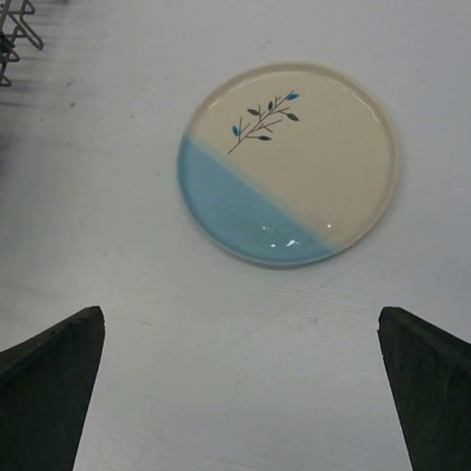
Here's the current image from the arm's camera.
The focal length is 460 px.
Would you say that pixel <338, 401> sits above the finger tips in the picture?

no

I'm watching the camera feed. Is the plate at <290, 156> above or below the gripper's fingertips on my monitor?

above

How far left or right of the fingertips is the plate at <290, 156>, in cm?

right: 4.7

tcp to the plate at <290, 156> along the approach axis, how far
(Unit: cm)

27.4

